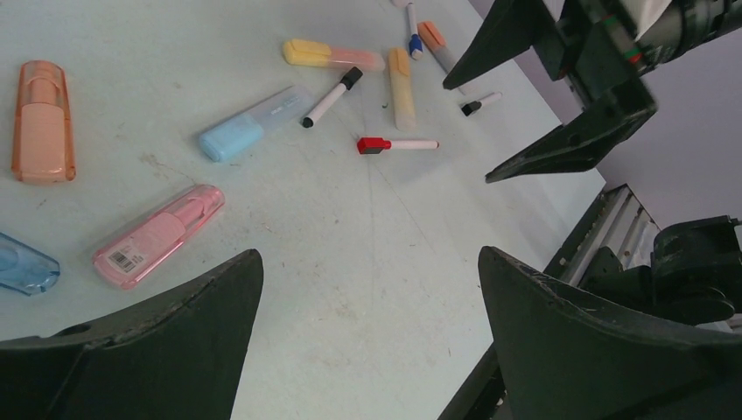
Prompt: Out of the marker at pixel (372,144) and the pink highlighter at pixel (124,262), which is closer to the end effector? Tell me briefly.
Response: Should be the pink highlighter.

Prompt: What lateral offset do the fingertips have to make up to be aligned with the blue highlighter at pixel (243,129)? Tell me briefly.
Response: About 3.7 in to the left.

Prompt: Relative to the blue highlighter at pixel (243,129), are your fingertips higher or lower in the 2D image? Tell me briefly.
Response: In the 2D image, the fingertips appear lower than the blue highlighter at pixel (243,129).

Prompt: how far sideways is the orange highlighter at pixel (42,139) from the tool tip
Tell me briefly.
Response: Close to 7.3 in to the left.

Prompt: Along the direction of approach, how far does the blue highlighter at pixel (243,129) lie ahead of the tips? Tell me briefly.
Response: Around 5.7 in forward.

